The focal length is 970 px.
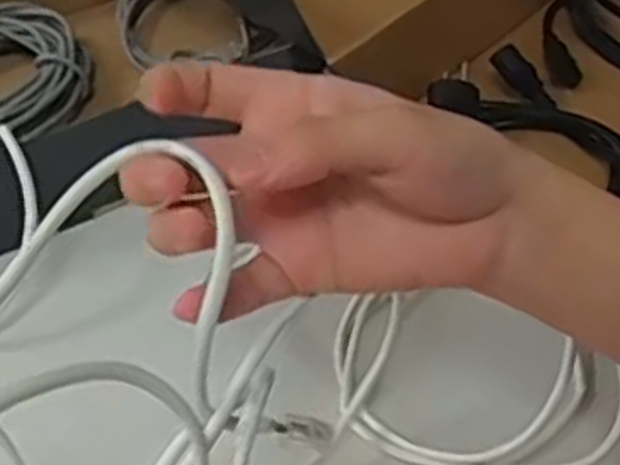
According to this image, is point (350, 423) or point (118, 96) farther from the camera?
point (118, 96)

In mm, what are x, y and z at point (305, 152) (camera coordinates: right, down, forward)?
(-1, -26, 320)

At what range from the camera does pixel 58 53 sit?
0.716 metres

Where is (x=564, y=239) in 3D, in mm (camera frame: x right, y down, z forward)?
(99, 3, 366)

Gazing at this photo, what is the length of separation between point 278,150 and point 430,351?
23.9 centimetres

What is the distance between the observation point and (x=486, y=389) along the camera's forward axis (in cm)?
52.3

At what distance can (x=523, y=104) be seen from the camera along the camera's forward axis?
0.641 metres

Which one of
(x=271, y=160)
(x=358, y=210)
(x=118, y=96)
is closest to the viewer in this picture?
(x=271, y=160)

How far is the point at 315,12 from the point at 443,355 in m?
0.256

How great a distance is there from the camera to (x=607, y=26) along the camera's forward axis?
67.1 centimetres

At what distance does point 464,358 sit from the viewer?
52.9 cm

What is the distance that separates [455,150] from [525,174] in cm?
3.9

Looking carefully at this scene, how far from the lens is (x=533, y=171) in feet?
1.168

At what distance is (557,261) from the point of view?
0.371 meters

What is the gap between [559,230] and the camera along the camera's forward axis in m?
0.364

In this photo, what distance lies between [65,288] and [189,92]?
0.268 m

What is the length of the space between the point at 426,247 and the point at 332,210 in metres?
0.037

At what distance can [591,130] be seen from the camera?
24.05 inches

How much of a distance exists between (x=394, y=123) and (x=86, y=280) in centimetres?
31.8

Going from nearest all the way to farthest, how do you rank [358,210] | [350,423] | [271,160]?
[271,160] < [358,210] < [350,423]

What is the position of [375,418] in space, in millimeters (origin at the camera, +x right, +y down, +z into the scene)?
(35, 98, 514)

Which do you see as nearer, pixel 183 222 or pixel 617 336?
pixel 183 222
